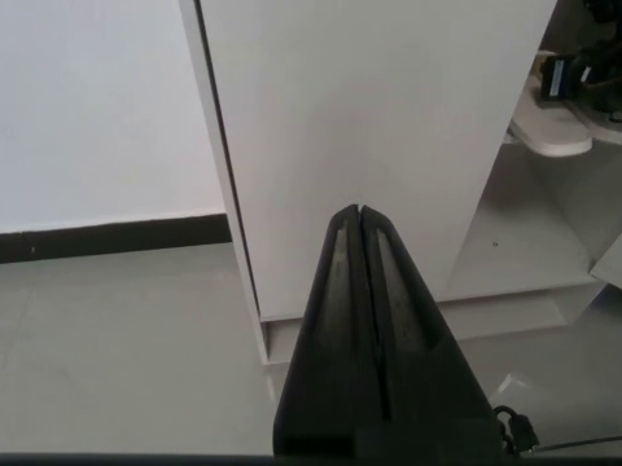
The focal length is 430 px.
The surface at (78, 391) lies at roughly 55.3 centimeters from the camera.
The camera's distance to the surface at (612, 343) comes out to 58.4 centimeters.
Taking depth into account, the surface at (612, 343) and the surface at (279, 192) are 55.4 centimeters apart.
